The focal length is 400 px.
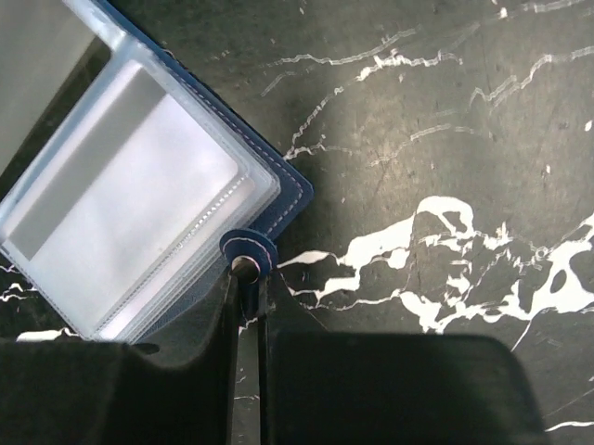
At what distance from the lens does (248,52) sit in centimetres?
14.0

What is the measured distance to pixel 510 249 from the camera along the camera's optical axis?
0.501 feet

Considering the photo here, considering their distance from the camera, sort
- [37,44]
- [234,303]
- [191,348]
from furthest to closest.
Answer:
[37,44], [234,303], [191,348]

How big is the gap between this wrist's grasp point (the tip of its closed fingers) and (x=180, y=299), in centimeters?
2.8

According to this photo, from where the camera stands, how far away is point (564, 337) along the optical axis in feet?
0.53

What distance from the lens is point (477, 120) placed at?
143 millimetres

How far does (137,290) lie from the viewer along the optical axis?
0.14m

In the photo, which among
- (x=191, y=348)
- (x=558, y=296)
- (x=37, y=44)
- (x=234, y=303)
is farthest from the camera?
(x=558, y=296)

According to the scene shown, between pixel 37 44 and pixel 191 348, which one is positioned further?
pixel 37 44

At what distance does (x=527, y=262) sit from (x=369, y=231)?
5.9cm

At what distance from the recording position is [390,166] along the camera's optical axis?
0.15 metres

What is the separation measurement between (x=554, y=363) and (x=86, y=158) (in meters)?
0.20

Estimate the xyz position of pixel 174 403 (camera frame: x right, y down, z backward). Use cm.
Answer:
(-1.6, 2.3, -5.0)

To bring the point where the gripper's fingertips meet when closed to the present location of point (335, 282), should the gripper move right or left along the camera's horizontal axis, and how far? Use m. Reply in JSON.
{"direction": "right", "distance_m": 0.033}

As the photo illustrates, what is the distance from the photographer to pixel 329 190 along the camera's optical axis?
0.15m

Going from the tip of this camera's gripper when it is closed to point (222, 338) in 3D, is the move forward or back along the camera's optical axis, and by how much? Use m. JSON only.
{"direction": "back", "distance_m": 0.066}

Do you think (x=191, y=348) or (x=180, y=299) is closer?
(x=191, y=348)

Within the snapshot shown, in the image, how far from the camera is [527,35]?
5.34 inches

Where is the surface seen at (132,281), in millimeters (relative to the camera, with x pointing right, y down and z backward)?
(-61, 22, -145)

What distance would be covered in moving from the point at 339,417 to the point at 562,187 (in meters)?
0.15

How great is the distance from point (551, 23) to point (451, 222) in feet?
0.23

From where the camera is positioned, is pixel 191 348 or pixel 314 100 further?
pixel 314 100

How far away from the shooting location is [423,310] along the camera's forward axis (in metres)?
0.16

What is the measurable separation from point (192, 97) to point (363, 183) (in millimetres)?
67

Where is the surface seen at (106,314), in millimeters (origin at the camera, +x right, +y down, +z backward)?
(-73, 35, -149)

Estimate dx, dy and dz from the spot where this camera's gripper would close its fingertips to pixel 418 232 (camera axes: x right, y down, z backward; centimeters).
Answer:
(6.2, -1.6, -0.5)

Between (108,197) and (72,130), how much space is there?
0.03 m
